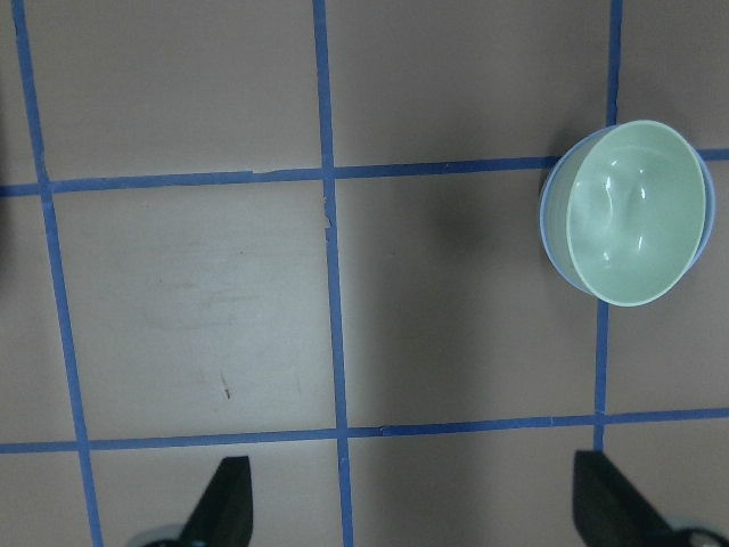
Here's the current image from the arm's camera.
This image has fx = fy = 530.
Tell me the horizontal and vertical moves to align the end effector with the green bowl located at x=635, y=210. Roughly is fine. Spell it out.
Twenty-one centimetres to the right / eight centimetres up.
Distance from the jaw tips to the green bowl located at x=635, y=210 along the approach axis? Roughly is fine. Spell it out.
Twenty-nine centimetres.
